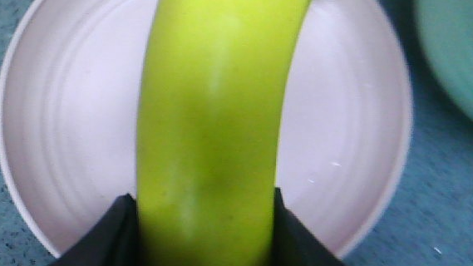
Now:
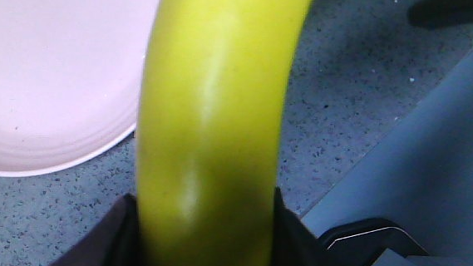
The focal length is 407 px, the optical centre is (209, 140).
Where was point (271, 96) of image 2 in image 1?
moved
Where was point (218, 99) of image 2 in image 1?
moved
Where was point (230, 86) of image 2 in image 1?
moved
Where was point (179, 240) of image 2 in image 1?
moved
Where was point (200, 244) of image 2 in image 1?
moved
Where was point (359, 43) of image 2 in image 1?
out of view
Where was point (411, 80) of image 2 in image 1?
out of view
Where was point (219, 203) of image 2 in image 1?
moved
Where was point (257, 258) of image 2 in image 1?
moved
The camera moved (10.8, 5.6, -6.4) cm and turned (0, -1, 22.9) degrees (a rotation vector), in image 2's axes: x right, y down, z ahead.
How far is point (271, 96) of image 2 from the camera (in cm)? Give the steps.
In image 1: it moved, so can't triangulate
Depth by eye ≈ 10.0 cm
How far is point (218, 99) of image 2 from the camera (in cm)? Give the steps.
In image 1: it moved, so can't triangulate
Depth by eye ≈ 9.5 cm
